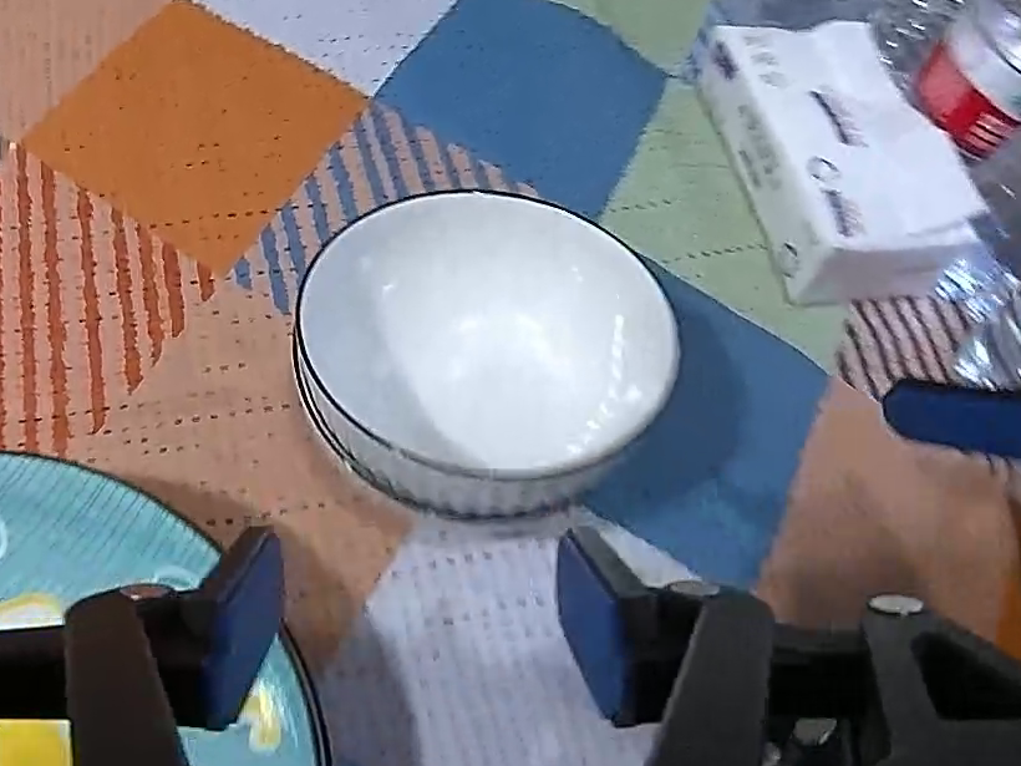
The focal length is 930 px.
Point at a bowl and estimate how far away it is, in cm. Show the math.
Location: (484, 351)
Opposite edges: (295, 353), (677, 353)
Span in pixels = 677 - 295 = 382 px
Actual span: about 12.3 cm
Depth = focal length * actual span / span in pixels = 930 * 12.3 / 382 = 29.9 cm
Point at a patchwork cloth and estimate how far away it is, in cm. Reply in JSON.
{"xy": [21, 182], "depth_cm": 38.4}
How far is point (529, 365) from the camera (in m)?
0.327
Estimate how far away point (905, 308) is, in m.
0.412
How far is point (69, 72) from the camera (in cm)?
41.9
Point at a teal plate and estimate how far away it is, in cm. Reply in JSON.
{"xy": [21, 537], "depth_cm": 27.9}
